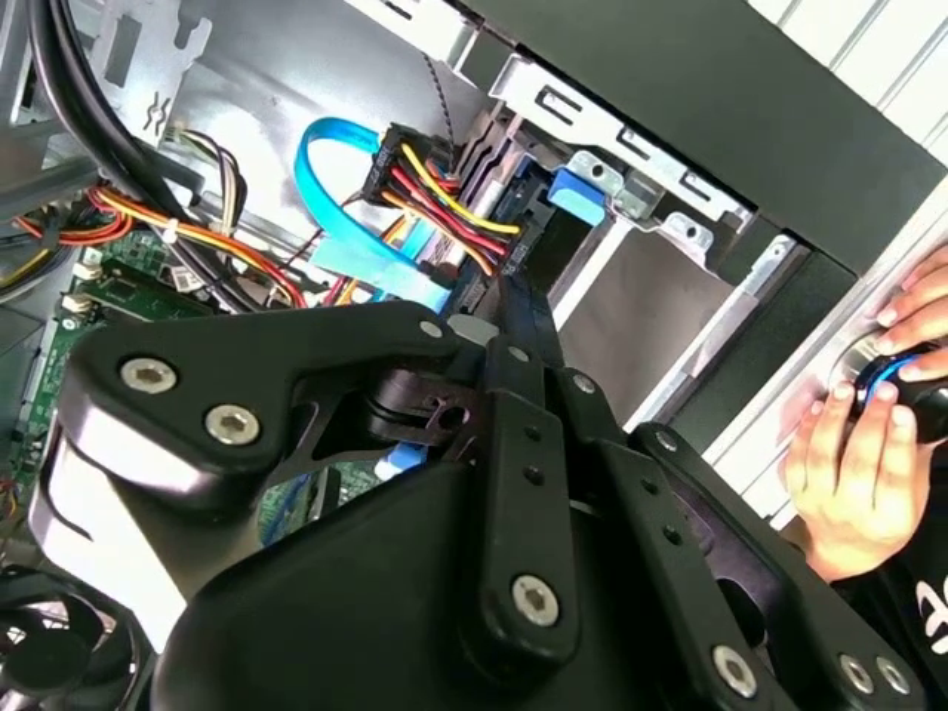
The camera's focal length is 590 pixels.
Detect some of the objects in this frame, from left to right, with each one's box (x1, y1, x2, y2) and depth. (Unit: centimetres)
1. black cooling fan: [0, 566, 141, 711], 31.9 cm
2. black cable bundle: [0, 246, 71, 305], 29.9 cm
3. black cable bundle: [28, 0, 262, 313], 17.2 cm
4. blue flat cable: [295, 118, 416, 270], 15.0 cm
5. blue flat cable: [314, 238, 450, 313], 15.3 cm
6. blue flat cable: [372, 221, 438, 313], 24.7 cm

